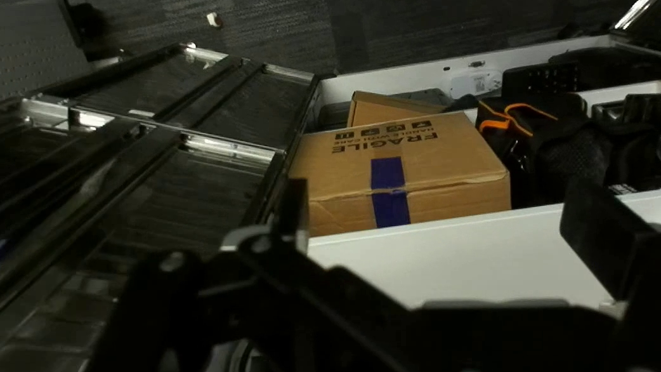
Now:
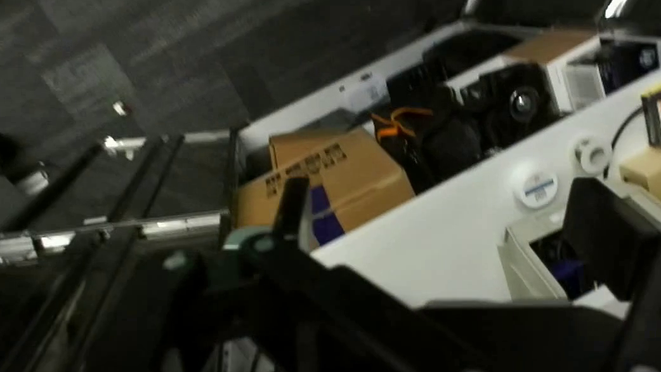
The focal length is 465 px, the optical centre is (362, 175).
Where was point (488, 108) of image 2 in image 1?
[634, 134]
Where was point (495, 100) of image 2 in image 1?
[647, 127]
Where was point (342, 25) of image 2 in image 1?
[469, 2]
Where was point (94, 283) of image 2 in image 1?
[109, 176]
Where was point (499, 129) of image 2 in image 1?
[635, 164]
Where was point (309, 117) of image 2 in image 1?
[400, 89]
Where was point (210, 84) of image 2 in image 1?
[309, 23]
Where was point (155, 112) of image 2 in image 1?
[246, 34]
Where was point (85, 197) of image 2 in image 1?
[141, 89]
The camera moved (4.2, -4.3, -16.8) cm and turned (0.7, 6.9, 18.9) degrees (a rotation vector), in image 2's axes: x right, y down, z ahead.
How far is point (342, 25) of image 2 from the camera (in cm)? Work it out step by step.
Same point in image 1: (469, 2)
Lens distortion: small
With the camera's turn undone = (469, 2) rotated by (-0.7, -6.9, -18.9) degrees = (353, -5)
Shift in y = -5 - 25 = -30 px
Pixels from centre = -5 - 175 = -180 px
Depth = (focal length · move down - pixels from centre · move ahead) / shift = (465 · (-4.3) - (-180) · (-16.8)) / (-30) = (-1999.5 - 3024) / (-30) = -5023.5 / (-30) = 167.4 cm
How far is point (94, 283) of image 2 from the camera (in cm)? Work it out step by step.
Same point in image 1: (109, 176)
Lens distortion: small
With the camera's turn undone = (109, 176) rotated by (-0.7, -6.9, -18.9) degrees = (48, 280)
Shift in x = 48 - 94 = -46 px
Pixels from centre = 48 - 362 = -314 px
Depth = (focal length · move right - pixels from centre · move ahead) / shift = (465 · 4.2 - (-314) · (-16.8)) / (-46) = (1953 - 5275.2) / (-46) = -3322.2 / (-46) = 72.2 cm
